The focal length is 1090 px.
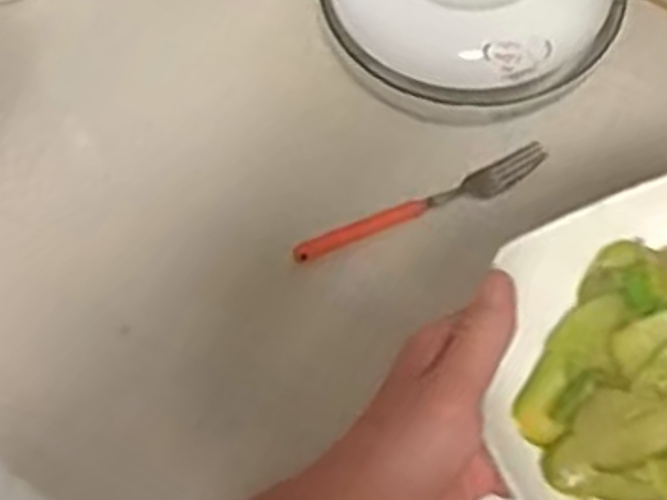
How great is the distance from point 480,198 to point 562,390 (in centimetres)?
31.6

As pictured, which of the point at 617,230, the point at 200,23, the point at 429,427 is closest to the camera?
the point at 429,427

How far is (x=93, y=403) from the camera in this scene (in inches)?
29.55

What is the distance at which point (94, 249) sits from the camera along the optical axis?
2.569 ft

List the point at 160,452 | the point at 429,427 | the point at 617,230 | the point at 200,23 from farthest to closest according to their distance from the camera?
the point at 200,23 > the point at 160,452 > the point at 617,230 > the point at 429,427

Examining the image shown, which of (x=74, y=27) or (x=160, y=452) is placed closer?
(x=160, y=452)

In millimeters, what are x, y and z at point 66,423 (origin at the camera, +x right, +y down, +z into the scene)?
(-179, 115, 745)

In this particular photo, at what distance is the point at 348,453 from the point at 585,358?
0.378 feet

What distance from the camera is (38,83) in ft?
2.77

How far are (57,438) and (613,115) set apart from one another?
47.2 centimetres

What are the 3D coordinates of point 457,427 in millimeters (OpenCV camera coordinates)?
(51, 73, 461)

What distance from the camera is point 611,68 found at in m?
0.83

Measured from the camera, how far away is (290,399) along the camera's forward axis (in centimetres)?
77.5

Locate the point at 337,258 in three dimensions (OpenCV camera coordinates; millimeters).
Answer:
(3, 5, 773)

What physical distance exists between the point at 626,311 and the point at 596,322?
0.02m

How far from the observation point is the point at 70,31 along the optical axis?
0.86 meters

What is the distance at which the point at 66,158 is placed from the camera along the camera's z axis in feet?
2.68

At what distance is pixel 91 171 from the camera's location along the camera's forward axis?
810mm

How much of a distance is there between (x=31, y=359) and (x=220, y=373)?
0.13 meters

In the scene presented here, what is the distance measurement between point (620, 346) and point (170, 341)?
0.37 metres

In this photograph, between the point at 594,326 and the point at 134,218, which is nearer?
the point at 594,326

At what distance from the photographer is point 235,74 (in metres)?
0.82
